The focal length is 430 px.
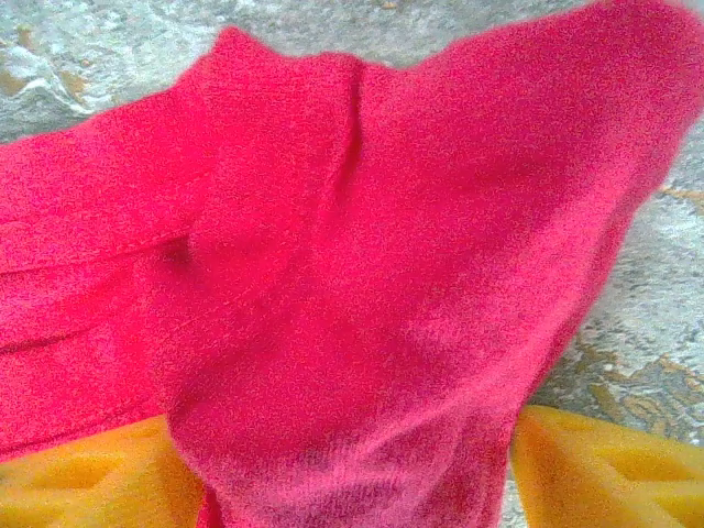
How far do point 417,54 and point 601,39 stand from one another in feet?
0.098

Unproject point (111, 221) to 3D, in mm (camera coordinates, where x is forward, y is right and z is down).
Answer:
(89, -51, -9)

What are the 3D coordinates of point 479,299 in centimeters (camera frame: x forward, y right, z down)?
(7.2, 2.1, 0.6)

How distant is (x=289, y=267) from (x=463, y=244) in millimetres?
34

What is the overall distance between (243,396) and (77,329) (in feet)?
0.164

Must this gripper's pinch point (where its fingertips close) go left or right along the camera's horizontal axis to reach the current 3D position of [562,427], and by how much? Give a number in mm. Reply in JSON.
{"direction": "right", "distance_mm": 37}

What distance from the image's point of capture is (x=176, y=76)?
0.274 ft

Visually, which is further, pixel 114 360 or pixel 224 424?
pixel 114 360

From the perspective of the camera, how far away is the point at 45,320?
0.314 ft

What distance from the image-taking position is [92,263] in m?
0.092

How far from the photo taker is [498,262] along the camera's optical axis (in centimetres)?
7.1

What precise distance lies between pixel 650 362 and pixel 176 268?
0.318 ft

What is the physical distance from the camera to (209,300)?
3.32 inches

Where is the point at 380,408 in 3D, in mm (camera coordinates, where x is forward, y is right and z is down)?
(71, 4, 24)

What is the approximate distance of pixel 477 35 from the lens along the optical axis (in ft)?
0.239

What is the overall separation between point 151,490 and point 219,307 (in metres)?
0.033

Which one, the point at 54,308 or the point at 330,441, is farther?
the point at 54,308

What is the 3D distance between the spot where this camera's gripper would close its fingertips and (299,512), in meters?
0.024

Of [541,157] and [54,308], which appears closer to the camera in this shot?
[541,157]

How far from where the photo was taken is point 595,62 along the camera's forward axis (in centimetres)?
6.9

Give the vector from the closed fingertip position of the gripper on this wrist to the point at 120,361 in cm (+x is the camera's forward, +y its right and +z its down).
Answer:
(0.4, -5.4, -1.3)

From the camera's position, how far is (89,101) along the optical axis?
8.8cm

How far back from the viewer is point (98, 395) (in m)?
0.098

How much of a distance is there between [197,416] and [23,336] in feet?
0.172
